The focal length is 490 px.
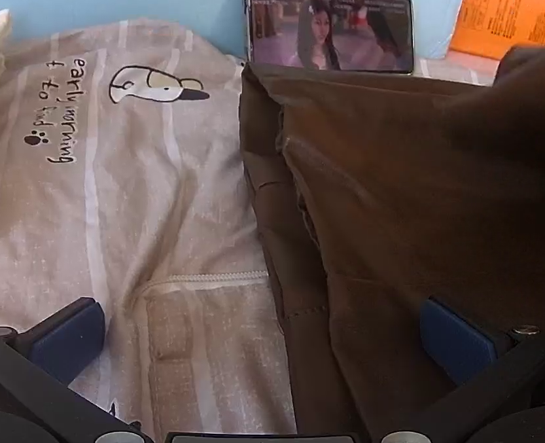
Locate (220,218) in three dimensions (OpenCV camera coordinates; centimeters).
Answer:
(-2.1, -0.1, 20.1)

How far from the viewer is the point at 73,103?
0.822ft

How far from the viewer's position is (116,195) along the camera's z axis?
198mm

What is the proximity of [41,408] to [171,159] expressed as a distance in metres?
0.175

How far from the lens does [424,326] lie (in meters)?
0.129

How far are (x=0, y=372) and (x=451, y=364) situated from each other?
10.3 centimetres

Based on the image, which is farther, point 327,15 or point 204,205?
point 327,15

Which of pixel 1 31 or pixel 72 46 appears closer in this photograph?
pixel 1 31

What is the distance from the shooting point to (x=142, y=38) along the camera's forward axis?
29.9 centimetres

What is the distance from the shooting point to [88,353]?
4.88 inches

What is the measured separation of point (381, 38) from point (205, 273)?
0.957 feet

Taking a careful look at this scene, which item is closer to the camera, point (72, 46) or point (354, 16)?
point (72, 46)

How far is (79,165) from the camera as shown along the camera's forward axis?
0.216 meters

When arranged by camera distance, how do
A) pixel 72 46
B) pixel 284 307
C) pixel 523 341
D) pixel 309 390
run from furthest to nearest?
pixel 72 46, pixel 284 307, pixel 309 390, pixel 523 341

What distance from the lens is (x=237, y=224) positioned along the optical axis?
0.652 feet

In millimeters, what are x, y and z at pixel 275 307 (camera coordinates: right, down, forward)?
(1, 29, 165)

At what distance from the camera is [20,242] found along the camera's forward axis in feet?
0.566

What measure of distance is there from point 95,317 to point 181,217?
7.5 cm

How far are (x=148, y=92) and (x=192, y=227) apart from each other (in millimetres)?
114

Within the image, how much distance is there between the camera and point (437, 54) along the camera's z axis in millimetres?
452

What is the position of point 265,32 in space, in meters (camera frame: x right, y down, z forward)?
(-0.005, -0.137, 0.336)

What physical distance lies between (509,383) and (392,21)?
37.0 cm

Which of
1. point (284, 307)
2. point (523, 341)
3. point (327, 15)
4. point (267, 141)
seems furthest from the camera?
point (327, 15)
